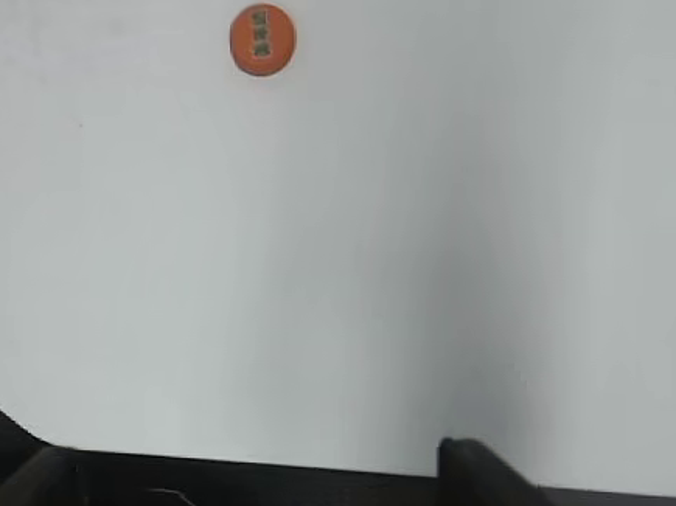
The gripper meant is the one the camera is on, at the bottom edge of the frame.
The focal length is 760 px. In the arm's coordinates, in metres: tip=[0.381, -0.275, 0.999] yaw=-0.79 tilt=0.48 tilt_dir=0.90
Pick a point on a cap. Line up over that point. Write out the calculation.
Cap: pixel (260, 36)
Going straight down, the gripper lands at: (281, 426)
Gap right in the image ≈ -0.009 m
Gap up in the image ≈ 0.172 m
Image right, in the arm's axes = (cos(yaw), sin(yaw)) = (cos(-0.79), sin(-0.79)) = (0.704, -0.710)
Image up, in the arm's axes = (-sin(yaw), cos(yaw)) = (0.710, 0.704)
Move = gap right × image right + gap up × image up = -0.009 × (0.704, -0.710) + 0.172 × (0.710, 0.704) = (0.116, 0.127) m
New position = tip + move = (0.381, -0.275) + (0.116, 0.127) = (0.497, -0.148) m
Distance to move = √(0.116² + 0.127²) = 0.172 m
Already lined up (within 0.02 m)? 0.172 ≥ 0.02, so no
